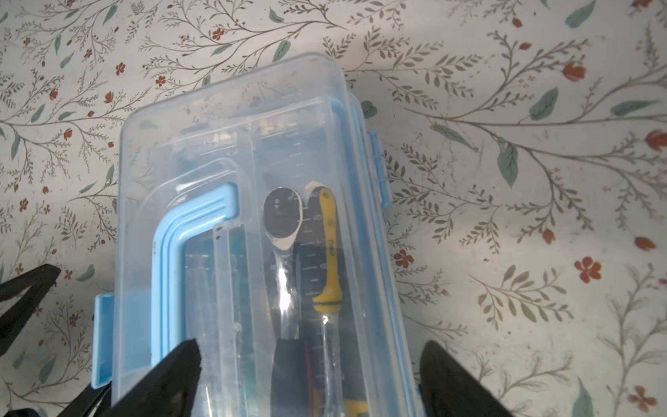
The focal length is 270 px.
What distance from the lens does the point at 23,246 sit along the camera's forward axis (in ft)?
0.993

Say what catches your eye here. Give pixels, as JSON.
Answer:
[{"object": "ratchet", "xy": [281, 219]}]

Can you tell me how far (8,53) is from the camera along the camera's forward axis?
373 mm

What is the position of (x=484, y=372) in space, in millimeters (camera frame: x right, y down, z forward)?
(111, 114, 209)

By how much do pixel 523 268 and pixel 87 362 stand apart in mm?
426

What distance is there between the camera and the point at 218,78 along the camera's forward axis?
29.6 centimetres

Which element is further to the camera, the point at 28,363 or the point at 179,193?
the point at 28,363

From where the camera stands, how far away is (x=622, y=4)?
9.44 inches

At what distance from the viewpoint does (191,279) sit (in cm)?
13.8

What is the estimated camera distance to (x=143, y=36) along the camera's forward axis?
32.8cm

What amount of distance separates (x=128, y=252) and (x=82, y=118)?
1.058ft

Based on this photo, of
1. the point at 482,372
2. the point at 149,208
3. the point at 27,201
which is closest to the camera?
the point at 149,208

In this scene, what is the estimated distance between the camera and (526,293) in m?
0.214

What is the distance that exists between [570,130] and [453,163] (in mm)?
89

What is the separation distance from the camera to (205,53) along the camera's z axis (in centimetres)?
30.6

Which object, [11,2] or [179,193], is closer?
[179,193]

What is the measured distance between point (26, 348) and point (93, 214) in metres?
0.161

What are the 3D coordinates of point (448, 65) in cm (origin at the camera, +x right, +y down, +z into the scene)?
(10.5, -12.5, 25.5)
